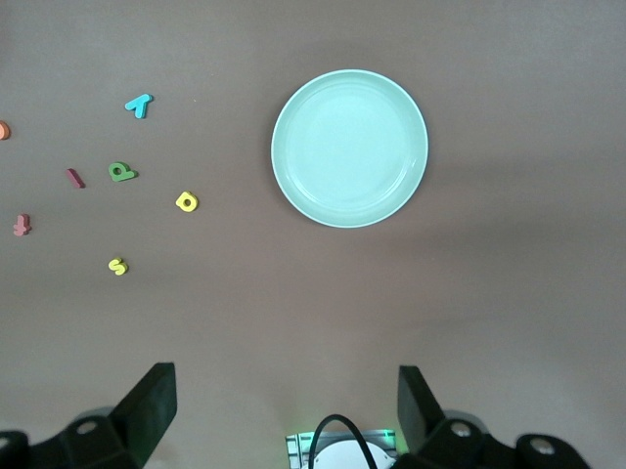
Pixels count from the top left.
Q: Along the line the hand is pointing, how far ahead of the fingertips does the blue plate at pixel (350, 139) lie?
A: 0.347 meters
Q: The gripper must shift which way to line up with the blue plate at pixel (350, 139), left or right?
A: Right
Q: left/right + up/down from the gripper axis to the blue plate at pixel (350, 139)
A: 0.060 meters right, 0.147 meters up
